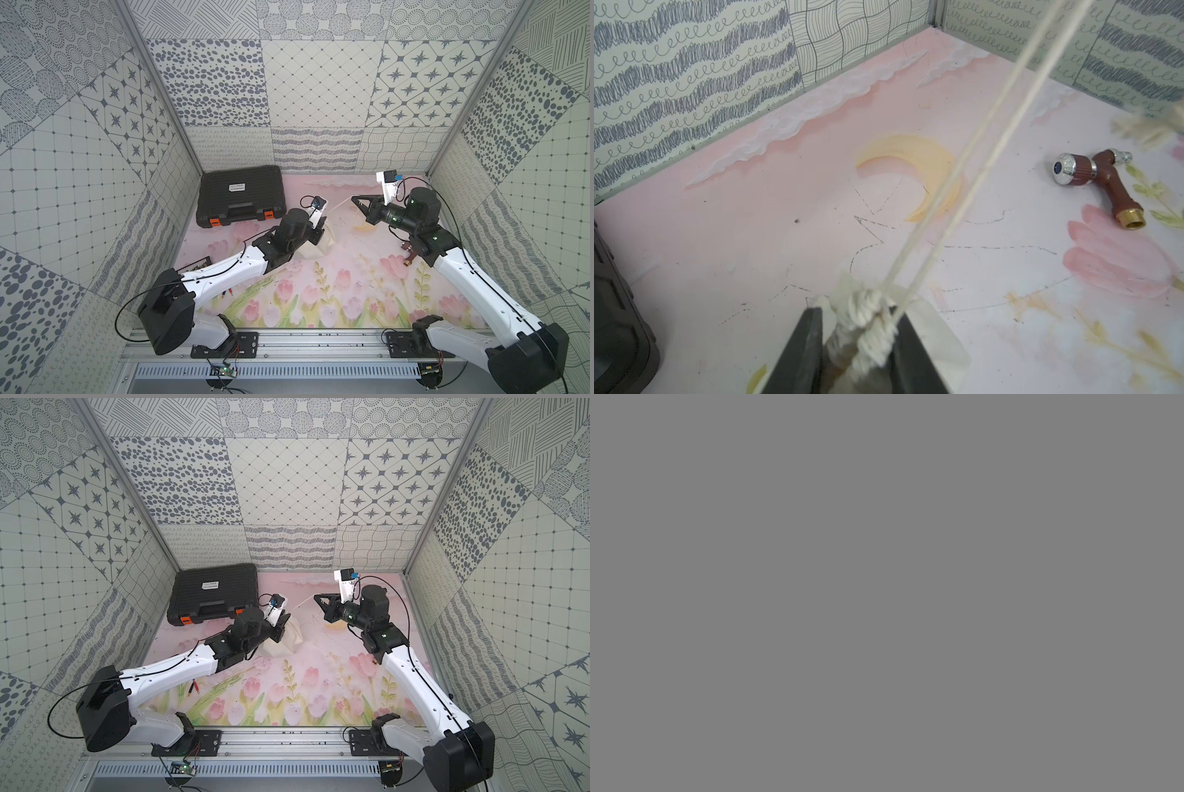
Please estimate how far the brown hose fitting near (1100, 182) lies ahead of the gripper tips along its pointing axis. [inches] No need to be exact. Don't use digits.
ten inches

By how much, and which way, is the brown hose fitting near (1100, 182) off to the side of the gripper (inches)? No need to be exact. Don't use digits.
thirteen inches to the right

